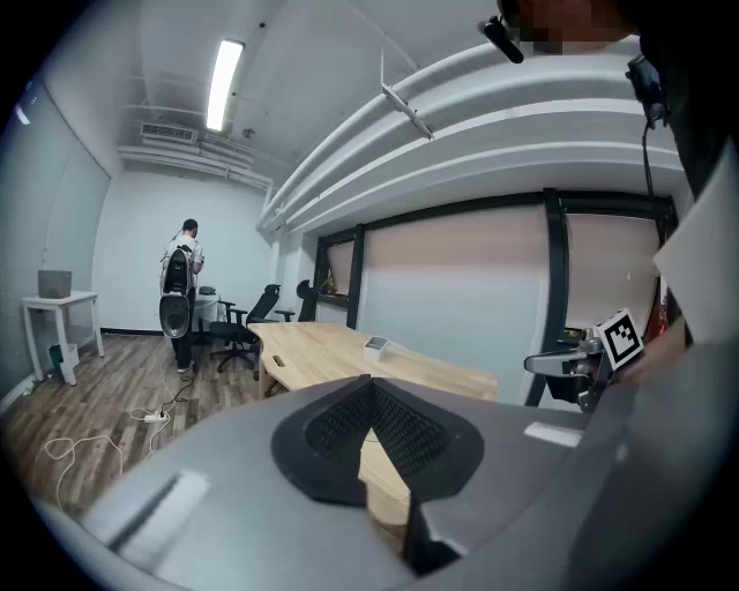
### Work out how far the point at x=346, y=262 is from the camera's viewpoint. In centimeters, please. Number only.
233.8

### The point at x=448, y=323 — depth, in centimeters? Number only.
124.9

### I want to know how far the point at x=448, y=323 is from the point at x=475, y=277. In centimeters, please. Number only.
39.6

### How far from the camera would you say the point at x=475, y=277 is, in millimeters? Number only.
1126

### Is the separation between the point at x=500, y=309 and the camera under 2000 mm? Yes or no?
Yes.

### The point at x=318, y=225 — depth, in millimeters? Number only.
2118

